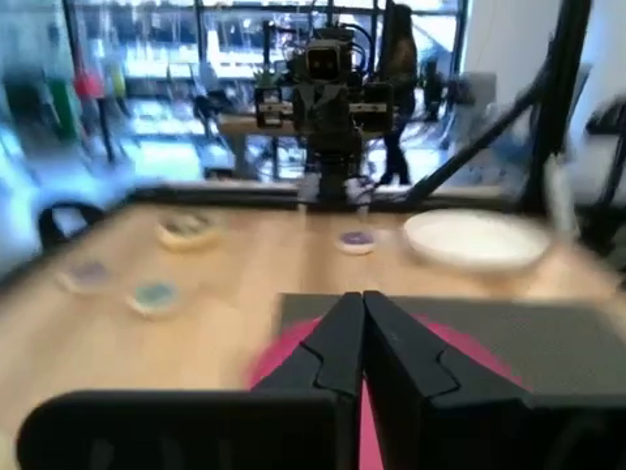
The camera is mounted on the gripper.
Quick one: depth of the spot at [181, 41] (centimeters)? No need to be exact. 390 centimeters
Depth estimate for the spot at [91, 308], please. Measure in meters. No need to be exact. 0.45 meters
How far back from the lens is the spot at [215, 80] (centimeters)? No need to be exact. 397 centimeters
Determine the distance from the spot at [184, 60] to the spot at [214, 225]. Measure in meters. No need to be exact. 3.84 meters
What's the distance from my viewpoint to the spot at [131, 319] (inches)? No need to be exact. 17 inches
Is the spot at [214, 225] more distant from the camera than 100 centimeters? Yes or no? no
